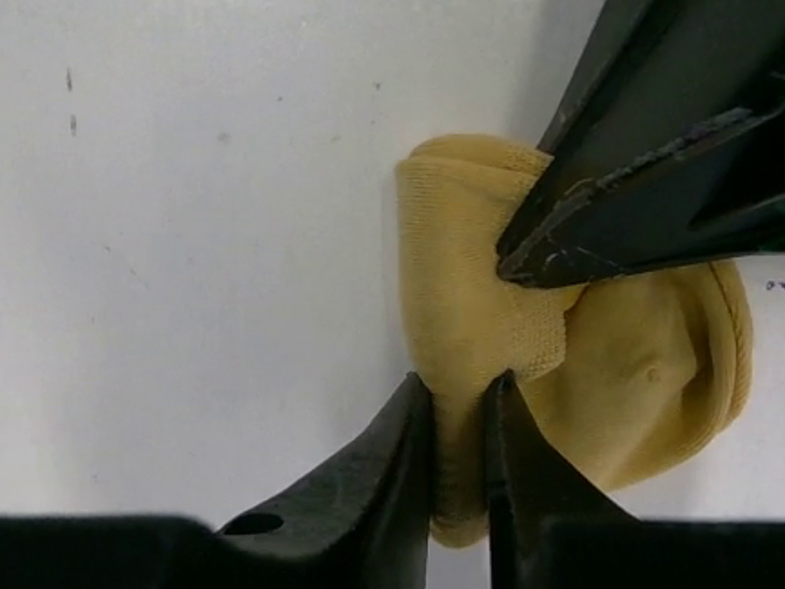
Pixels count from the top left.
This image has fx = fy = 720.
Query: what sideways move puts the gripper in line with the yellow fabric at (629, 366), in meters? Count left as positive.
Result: -0.034
